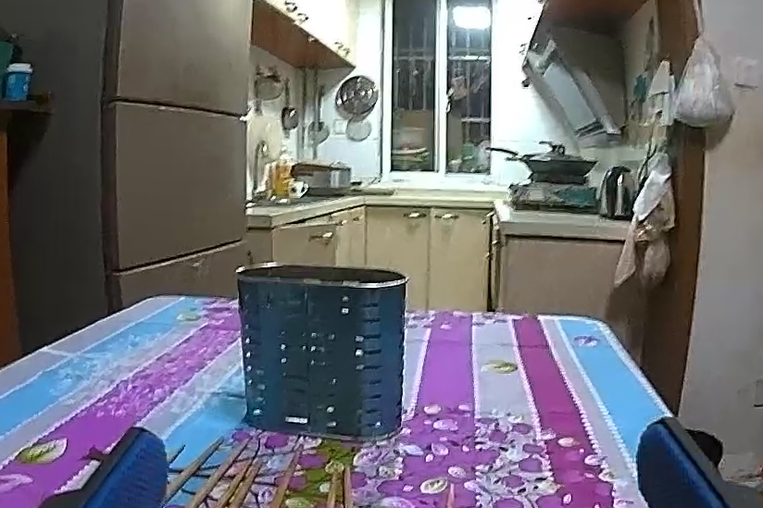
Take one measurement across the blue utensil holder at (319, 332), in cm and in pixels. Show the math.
Real size ~ 13.9 cm
Edges: (243, 349), (403, 354)
Size in the image = sqrt((403 - 243)**2 + (354 - 349)**2) = 160 px
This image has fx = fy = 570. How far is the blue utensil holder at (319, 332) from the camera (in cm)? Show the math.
Distance = focal length * real size / size in the image = 570 * 13.9 / 160 = 49.5 cm
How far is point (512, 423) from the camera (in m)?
0.51
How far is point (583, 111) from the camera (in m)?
2.59
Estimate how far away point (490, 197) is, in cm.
337.9
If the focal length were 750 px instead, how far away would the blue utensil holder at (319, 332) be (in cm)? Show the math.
Distance = focal length * real size / size in the image = 750 * 13.9 / 160 = 65.2 cm
